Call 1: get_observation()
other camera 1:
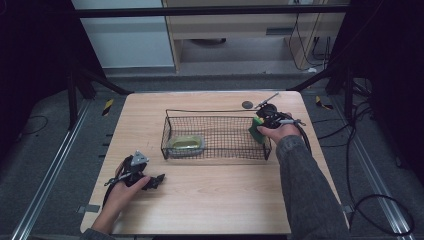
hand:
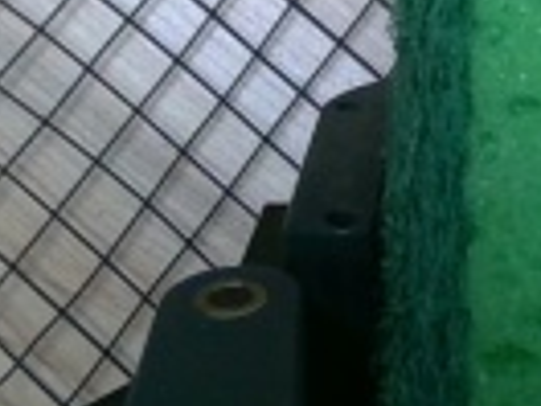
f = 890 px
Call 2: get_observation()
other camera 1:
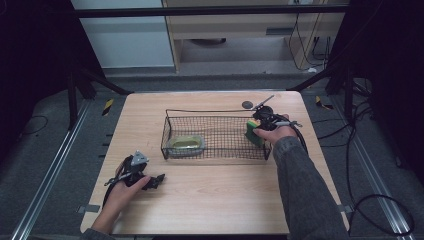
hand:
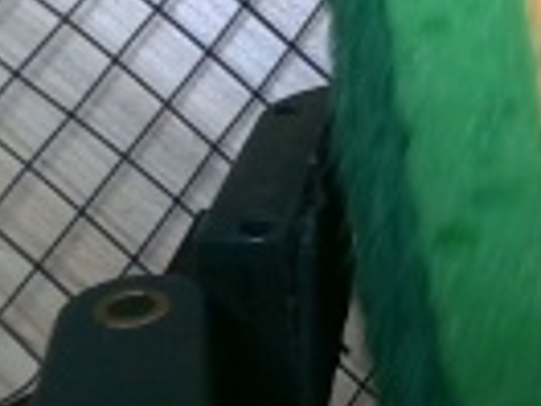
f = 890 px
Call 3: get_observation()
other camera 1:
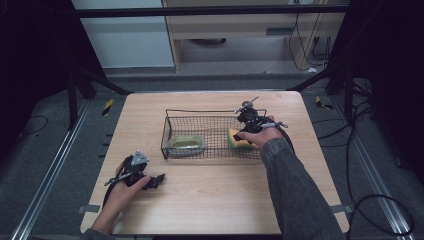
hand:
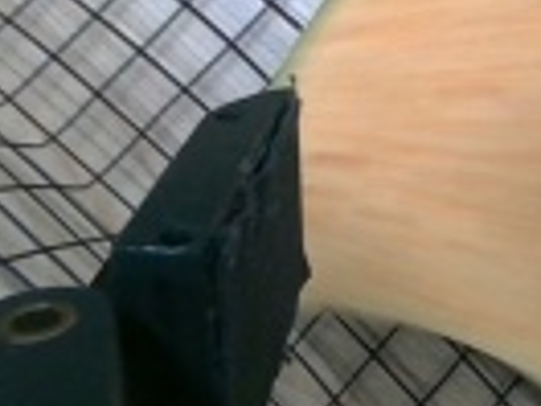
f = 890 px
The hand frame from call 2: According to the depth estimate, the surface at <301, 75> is 0.18 metres from the camera.
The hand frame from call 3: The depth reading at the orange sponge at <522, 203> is 0.15 metres.
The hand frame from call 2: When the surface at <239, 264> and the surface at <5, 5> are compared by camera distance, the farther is the surface at <5, 5>.
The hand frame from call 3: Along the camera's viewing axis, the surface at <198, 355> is 0.07 metres out.
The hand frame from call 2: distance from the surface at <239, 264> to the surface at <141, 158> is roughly 0.11 metres
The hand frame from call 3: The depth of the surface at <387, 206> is 0.15 metres.
